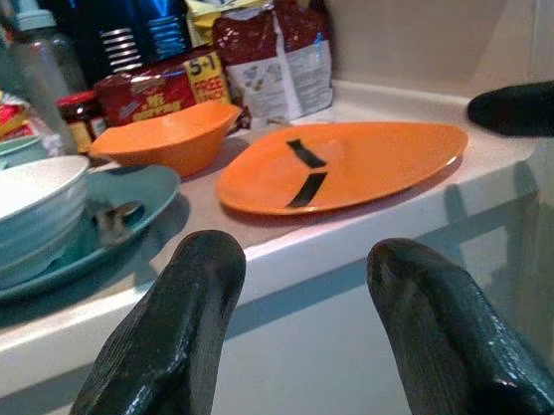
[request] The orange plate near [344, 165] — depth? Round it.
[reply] 39 cm
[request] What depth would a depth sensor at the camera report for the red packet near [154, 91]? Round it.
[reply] 57 cm
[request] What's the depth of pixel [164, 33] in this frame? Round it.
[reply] 72 cm
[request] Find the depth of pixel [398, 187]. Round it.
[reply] 31 cm
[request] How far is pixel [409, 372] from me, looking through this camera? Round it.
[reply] 8 cm
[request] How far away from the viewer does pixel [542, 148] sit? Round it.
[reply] 34 cm
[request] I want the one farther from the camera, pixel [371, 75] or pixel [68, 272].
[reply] pixel [371, 75]
